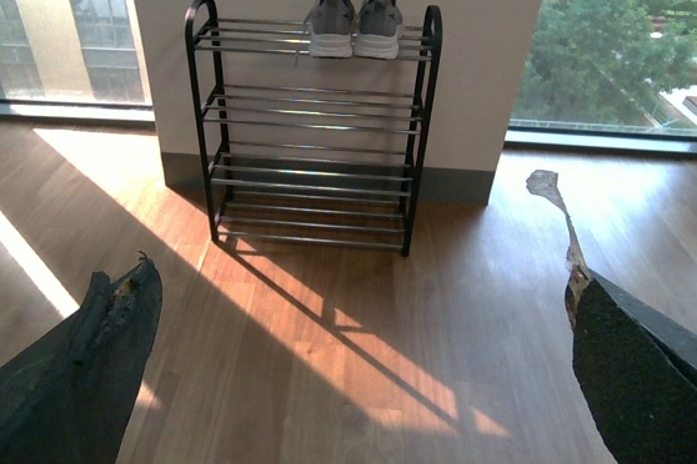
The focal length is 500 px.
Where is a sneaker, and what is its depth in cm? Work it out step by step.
Pixel: (380, 34)
Edges: (359, 15), (401, 21)
Size in the image = sqrt((401 - 359)**2 + (21 - 15)**2) = 42 px
Real size ~ 7.9 cm
Depth = focal length * real size / size in the image = 500 * 7.9 / 42 = 94.0 cm
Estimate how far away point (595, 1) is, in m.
1.349
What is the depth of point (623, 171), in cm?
147.6
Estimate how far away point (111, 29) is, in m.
1.582
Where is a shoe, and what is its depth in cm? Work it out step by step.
Pixel: (330, 21)
Edges: (309, 14), (355, 14)
Size in the image = 355 - 309 = 46 px
Real size ~ 8.6 cm
Depth = focal length * real size / size in the image = 500 * 8.6 / 46 = 93.5 cm
